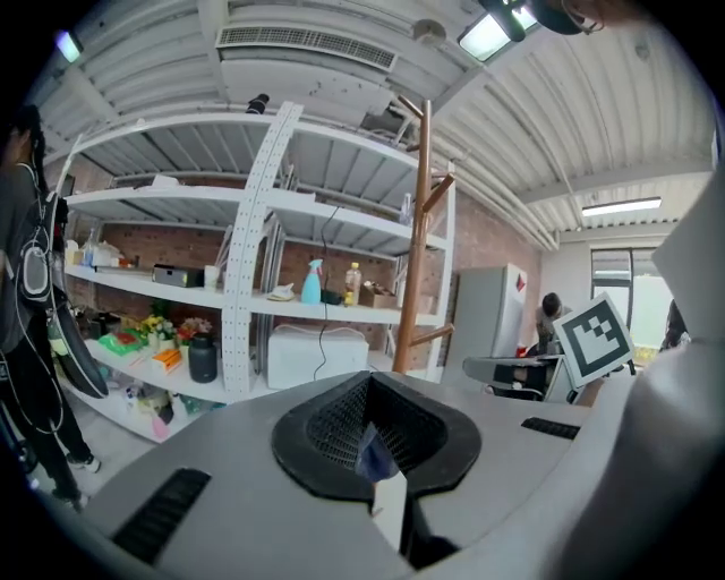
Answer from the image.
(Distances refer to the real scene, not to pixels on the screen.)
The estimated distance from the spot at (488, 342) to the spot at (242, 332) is 176.5 cm.
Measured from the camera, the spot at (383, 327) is 150.1 cm away.
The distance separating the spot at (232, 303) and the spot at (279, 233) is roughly 71.4 cm.
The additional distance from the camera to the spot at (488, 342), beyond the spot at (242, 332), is 73.1 cm.
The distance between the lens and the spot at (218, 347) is 64.1 cm.
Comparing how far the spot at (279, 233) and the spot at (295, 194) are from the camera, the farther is the spot at (279, 233).
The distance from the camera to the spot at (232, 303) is 55.6 cm.
